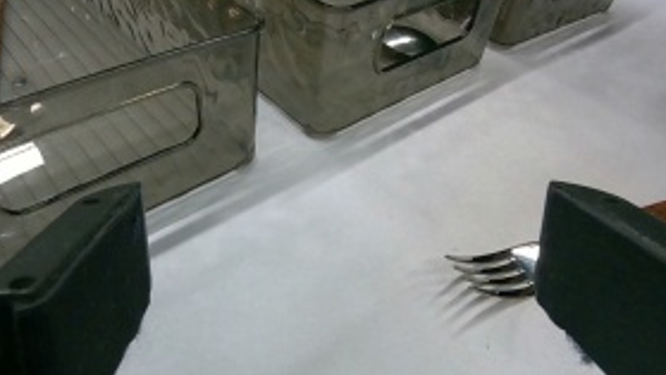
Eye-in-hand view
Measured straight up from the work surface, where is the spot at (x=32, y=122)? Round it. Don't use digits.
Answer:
Seven centimetres
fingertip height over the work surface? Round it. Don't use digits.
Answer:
Ten centimetres
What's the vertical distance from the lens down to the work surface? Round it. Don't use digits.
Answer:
Eighteen centimetres
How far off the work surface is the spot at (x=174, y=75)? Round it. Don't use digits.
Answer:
Seven centimetres
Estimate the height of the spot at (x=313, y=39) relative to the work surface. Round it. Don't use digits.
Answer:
Six centimetres
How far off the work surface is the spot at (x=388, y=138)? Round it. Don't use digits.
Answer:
Zero centimetres
